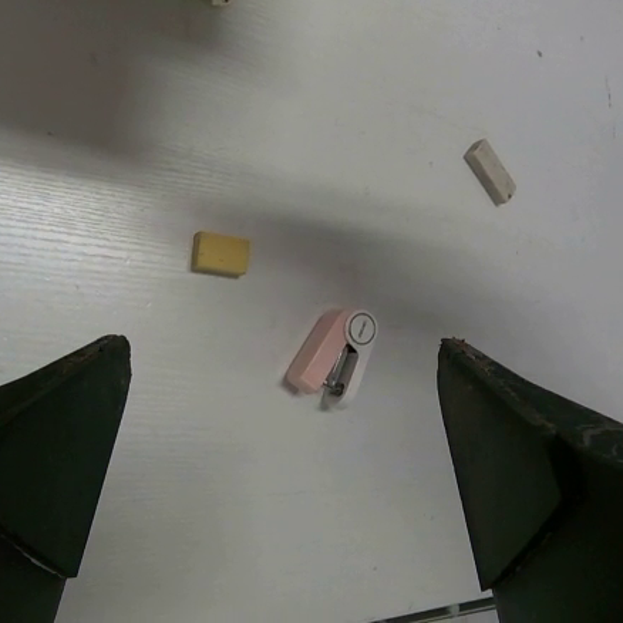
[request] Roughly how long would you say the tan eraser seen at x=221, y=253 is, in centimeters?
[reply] About 3.5 cm
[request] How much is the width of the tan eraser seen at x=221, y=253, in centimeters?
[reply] About 2.4 cm
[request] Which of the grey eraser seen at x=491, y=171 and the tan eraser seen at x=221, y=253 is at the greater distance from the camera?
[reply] The grey eraser
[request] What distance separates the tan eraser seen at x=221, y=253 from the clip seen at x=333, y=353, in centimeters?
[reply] About 9.6 cm
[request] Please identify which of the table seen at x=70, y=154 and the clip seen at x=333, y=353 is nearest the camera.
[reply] The table
